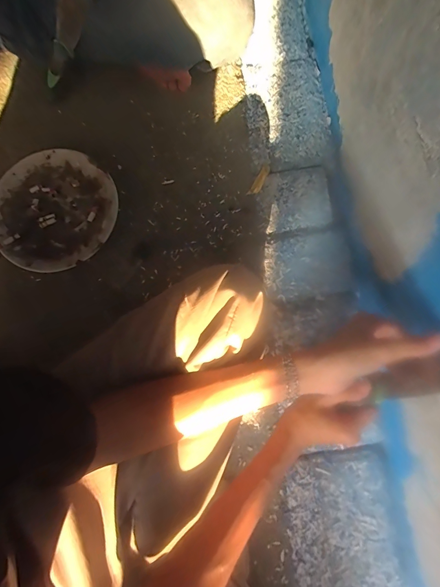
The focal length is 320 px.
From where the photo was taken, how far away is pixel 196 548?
0.350m

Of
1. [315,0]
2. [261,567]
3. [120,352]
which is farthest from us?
[315,0]

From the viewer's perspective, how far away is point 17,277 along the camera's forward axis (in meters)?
0.519

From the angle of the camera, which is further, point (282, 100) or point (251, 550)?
point (282, 100)

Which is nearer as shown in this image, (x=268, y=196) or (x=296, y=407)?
(x=296, y=407)

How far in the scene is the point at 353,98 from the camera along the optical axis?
412mm

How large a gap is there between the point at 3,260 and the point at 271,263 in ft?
1.350

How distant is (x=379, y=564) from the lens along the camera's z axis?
0.430 meters

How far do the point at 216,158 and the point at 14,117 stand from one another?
1.197 feet

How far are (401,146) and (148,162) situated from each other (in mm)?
377

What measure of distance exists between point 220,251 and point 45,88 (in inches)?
15.38

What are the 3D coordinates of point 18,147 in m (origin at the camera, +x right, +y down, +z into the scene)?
(-0.340, -0.252, 0.560)

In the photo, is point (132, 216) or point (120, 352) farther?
point (132, 216)

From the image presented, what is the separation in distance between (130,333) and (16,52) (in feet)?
1.687

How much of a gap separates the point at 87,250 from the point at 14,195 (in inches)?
6.01

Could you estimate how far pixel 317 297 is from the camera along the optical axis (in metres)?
0.477

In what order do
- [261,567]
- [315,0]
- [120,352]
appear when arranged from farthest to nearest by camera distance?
[315,0] > [261,567] > [120,352]

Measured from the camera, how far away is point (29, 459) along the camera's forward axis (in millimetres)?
331

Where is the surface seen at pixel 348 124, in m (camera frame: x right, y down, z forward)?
(0.189, -0.249, 0.438)

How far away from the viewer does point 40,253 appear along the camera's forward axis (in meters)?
0.508

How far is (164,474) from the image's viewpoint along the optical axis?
0.363 meters

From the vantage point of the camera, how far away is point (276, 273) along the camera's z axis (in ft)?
1.589

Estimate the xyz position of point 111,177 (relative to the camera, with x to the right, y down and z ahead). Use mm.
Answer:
(-168, -185, 509)
